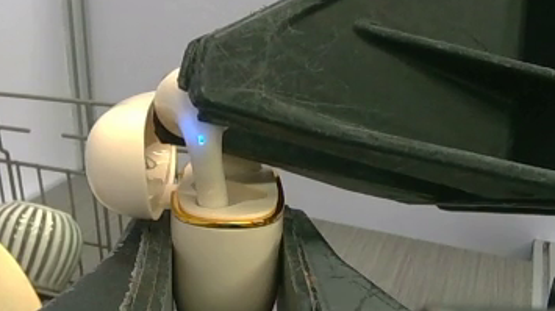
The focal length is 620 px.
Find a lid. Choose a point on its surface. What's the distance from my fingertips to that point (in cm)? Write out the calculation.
Where the fingertips would meet: at (228, 221), depth ≈ 14.9 cm
Lid: at (124, 180), depth ≈ 12.0 cm
Ahead = object depth - fingertip depth = 12.0 - 14.9 = -2.9 cm
Right of the fingertips ≈ -2.0 cm
Down from the fingertips ≈ -1.1 cm
Total distance = sqrt(ahead^2 + right^2 + down^2) = sqrt((-2.9)^2 + (-2.0)^2 + (-1.1)^2) = 3.7 cm
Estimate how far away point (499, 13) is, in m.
0.133
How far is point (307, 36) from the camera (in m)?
0.112
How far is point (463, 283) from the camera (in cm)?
71.7
